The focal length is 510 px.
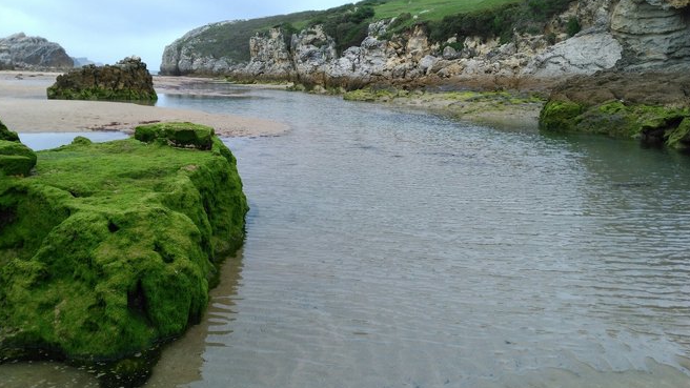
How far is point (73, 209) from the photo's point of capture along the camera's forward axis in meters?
6.51

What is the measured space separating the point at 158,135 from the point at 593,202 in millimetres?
10929

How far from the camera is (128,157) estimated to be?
31.5ft

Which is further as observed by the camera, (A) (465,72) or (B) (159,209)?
(A) (465,72)

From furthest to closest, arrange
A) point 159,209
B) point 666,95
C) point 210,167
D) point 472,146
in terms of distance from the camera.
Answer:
point 666,95 > point 472,146 > point 210,167 > point 159,209

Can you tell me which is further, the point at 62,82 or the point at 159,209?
the point at 62,82

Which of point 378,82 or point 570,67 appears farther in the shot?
point 378,82

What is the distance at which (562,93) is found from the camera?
35.4 meters

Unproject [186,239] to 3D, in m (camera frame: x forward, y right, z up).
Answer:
(6.68, -2.08, -0.59)

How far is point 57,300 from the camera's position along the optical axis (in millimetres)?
5672

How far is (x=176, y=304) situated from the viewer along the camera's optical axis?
5921 millimetres

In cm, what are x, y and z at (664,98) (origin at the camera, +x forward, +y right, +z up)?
(2994, 1863, 559)

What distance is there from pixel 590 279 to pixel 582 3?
54.6 metres

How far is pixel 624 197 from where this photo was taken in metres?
14.1

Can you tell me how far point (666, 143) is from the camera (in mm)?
25221

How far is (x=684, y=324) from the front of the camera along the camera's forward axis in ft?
22.0

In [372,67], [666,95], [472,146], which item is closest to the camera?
[472,146]

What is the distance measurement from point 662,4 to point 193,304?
37.9 meters

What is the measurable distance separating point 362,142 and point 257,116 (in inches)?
556

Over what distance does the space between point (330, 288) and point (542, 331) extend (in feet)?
9.61

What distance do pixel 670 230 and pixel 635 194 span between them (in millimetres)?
3943

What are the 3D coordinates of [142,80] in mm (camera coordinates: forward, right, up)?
(49525, -19729, 11064)

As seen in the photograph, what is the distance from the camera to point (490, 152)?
72.3ft
